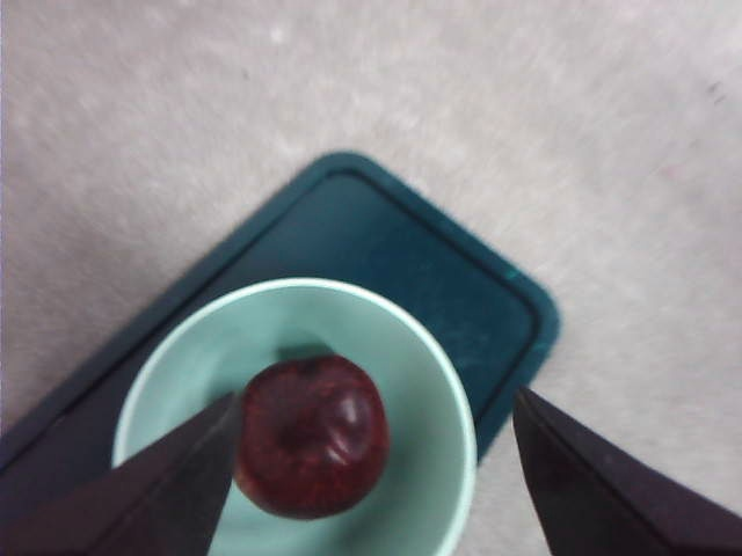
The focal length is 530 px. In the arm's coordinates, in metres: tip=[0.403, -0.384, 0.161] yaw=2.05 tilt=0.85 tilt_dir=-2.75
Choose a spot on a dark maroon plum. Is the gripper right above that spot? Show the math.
Dark maroon plum: pixel (311, 434)
Where the gripper would land: (363, 459)
Offset right in the picture ≈ -0.019 m
Offset up in the picture ≈ 0.007 m
Picture right, in the arm's axes = (cos(yaw), sin(yaw)) = (cos(2.05), sin(2.05)) = (-0.461, 0.887)
Picture up, in the arm's axes = (-sin(yaw), cos(yaw)) = (-0.887, -0.461)
Move = offset right · picture right + offset up · picture up = -0.019 · (-0.461, 0.887) + 0.007 · (-0.887, -0.461) = (0.003, -0.020) m
New position = tip + move = (0.403, -0.384) + (0.003, -0.020) = (0.406, -0.404) m
Distance to move = √(0.003² + (-0.020)²) = 0.02022 m
Lined up (within 0.02 m)? 0.02022 ≥ 0.02, so no
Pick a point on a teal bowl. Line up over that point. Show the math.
Teal bowl: pixel (431, 383)
Where the gripper would land: (363, 459)
Offset right in the picture ≈ 0.028 m
Offset up in the picture ≈ 0.030 m
Picture right, in the arm's axes = (cos(yaw), sin(yaw)) = (cos(2.05), sin(2.05)) = (-0.461, 0.887)
Picture up, in the arm's axes = (-sin(yaw), cos(yaw)) = (-0.887, -0.461)
Move = offset right · picture right + offset up · picture up = 0.028 · (-0.461, 0.887) + 0.030 · (-0.887, -0.461) = (-0.040, 0.011) m
New position = tip + move = (0.403, -0.384) + (-0.040, 0.011) = (0.363, -0.373) m
Distance to move = √((-0.040)² + 0.011²) = 0.041 m
Lined up already (within 0.02 m)? 0.041 ≥ 0.02, so no
